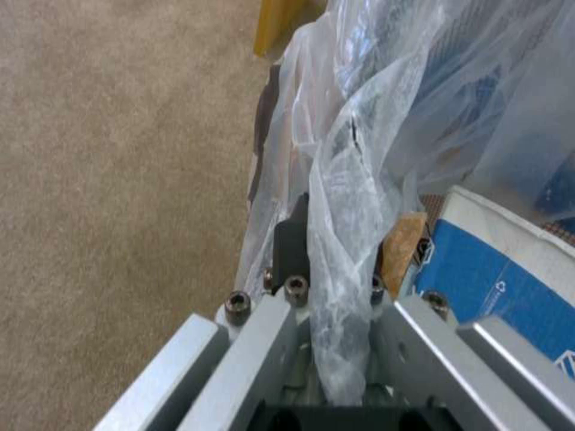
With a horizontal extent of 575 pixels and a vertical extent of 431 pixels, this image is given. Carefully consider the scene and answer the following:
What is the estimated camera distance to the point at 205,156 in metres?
0.524

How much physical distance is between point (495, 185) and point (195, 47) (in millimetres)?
640

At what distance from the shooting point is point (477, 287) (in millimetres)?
205

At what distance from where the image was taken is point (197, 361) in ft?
0.240

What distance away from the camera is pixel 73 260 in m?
0.383

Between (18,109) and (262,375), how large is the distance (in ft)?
1.959

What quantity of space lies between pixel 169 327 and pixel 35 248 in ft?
0.625

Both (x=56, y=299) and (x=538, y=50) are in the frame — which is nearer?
(x=538, y=50)

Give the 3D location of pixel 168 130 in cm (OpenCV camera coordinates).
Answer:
(-21.6, -12.0, 52.8)

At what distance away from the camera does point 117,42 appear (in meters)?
0.598

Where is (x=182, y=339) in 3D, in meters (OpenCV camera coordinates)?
(-0.028, 0.024, 0.078)

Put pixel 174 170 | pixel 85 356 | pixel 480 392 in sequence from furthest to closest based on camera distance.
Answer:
pixel 174 170 → pixel 85 356 → pixel 480 392

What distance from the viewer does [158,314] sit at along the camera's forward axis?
0.383 meters

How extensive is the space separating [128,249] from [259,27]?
48.1cm

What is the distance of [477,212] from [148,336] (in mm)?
368

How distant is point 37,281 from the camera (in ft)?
1.181

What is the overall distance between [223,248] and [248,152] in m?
0.167

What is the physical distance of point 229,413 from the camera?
2.33 inches

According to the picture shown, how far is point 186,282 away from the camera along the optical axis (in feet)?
1.352

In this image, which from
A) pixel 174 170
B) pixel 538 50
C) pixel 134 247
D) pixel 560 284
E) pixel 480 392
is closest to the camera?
pixel 480 392

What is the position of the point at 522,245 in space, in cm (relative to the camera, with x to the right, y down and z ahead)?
(15.7, 1.3, 19.7)

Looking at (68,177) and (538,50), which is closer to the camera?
(538,50)

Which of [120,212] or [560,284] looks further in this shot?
[120,212]
